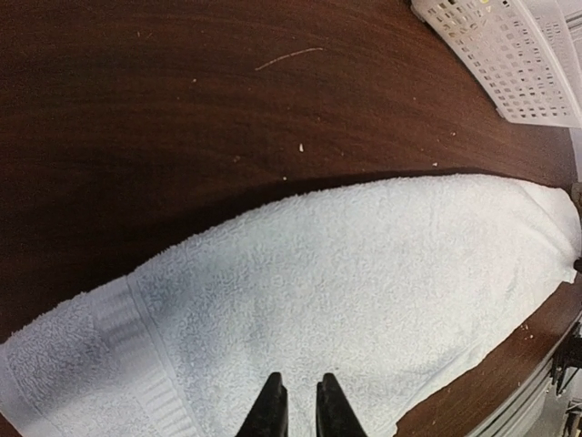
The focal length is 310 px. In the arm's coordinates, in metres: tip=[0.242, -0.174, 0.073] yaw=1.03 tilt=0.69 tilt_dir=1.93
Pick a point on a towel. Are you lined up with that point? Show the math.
Towel: at (385, 284)
Where the gripper would land, going straight down: (249, 344)
Gap right in the picture ≈ 0.090 m
Gap up in the picture ≈ 0.026 m
Picture right, in the arm's axes = (cos(yaw), sin(yaw)) = (cos(1.03), sin(1.03)) = (0.515, 0.857)
Picture up, in the arm's axes = (-sin(yaw), cos(yaw)) = (-0.857, 0.515)
Move = gap right * picture right + gap up * picture up = 0.090 * (0.515, 0.857) + 0.026 * (-0.857, 0.515) = (0.024, 0.091) m
New position = tip + move = (0.242, -0.174) + (0.024, 0.091) = (0.266, -0.083) m
Distance to move = sqrt(0.024^2 + 0.091^2) = 0.094 m
Lined up (within 0.02 m)? 0.094 >= 0.02, so no
